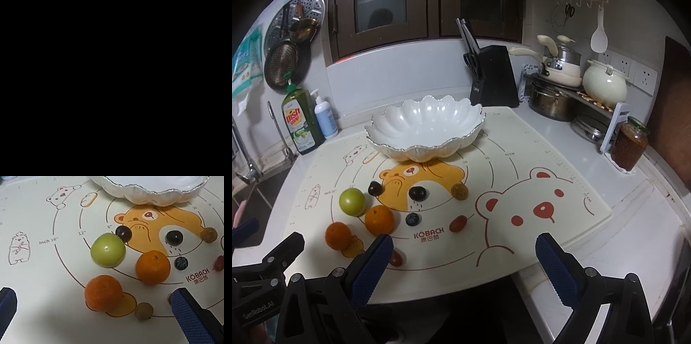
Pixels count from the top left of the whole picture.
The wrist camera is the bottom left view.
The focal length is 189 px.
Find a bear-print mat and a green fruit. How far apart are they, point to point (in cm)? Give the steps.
Bear-print mat: at (41, 272), depth ≈ 27.2 cm
Green fruit: at (107, 250), depth ≈ 24.5 cm
Gap in the image plane ≈ 10.4 cm
Depth gap = 27.2 − 24.5 = 2.7 cm
Distance = √(gap in the image plane² + depth gap²) = √(10.4² + 2.7²) = 10.7 cm
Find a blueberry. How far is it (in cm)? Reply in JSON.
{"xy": [181, 262], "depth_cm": 25.1}
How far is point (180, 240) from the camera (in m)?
0.28
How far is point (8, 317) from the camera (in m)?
0.09
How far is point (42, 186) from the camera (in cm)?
44.9
